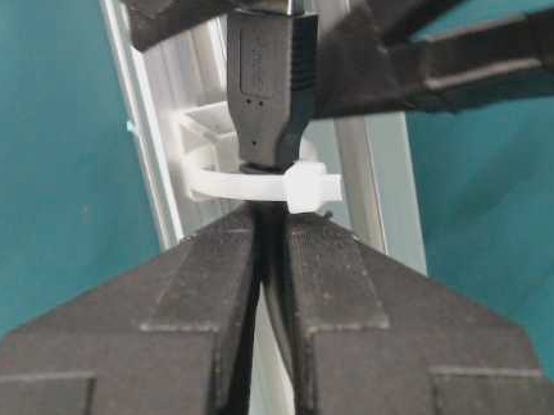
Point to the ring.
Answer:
(257, 183)

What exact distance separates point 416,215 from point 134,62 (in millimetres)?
77

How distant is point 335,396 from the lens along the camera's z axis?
0.075 m

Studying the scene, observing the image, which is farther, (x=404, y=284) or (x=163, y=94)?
(x=163, y=94)

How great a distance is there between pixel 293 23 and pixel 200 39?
0.042 metres

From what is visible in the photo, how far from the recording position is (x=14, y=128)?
194 mm

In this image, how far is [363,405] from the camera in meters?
0.074

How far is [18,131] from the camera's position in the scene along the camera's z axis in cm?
19.4

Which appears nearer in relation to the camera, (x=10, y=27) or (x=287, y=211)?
(x=287, y=211)

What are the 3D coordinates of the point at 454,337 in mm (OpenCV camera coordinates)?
(18, 13, 84)

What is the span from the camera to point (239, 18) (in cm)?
15.1

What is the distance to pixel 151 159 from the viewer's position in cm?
19.6

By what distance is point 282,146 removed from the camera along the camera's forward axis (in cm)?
15.3

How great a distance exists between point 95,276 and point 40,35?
0.060 meters

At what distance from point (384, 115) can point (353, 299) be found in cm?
10.3

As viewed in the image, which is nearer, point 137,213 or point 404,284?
point 404,284

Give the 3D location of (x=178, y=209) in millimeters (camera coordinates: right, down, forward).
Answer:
(-22, 0, 187)

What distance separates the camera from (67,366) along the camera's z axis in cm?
7.8
